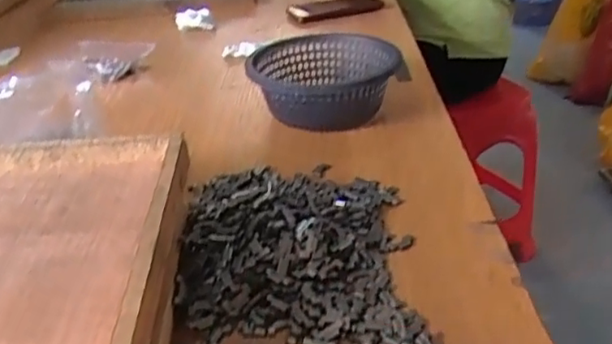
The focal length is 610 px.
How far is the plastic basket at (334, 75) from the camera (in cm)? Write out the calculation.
Opposite edges: (245, 63), (403, 63)
Actual size ≈ 18.2 cm
Size in the image = 403 - 245 = 158 px
Distance = focal length × actual size / size in the image = 610 × 18.2 / 158 = 70.3 cm
